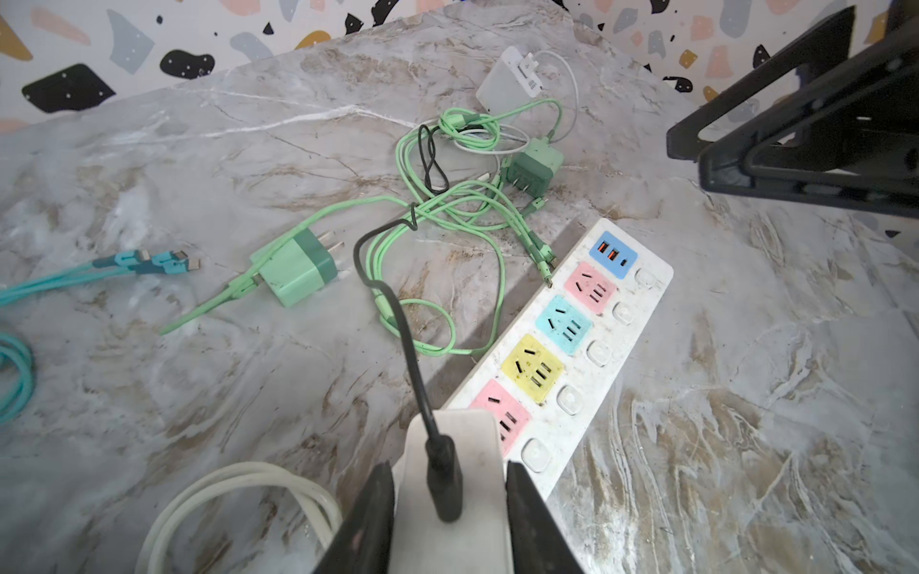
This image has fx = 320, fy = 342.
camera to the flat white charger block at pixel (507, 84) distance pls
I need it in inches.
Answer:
roughly 13.0in
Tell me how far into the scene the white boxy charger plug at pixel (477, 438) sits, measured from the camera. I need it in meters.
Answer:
roughly 0.105m
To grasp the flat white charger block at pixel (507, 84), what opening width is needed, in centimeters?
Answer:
roughly 5.5cm
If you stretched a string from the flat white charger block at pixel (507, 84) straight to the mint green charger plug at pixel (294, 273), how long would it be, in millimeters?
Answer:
roughly 273mm
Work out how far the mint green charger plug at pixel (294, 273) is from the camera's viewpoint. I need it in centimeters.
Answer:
roughly 22.5cm
